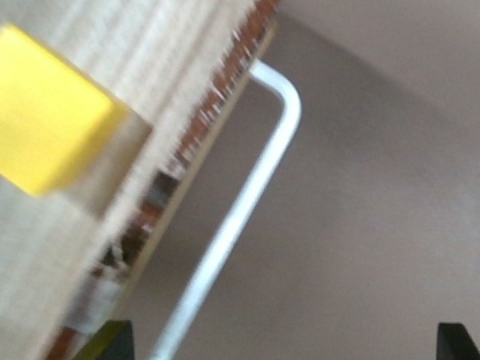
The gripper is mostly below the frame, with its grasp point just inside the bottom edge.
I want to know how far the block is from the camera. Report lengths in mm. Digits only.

199

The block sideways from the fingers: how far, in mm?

left 102

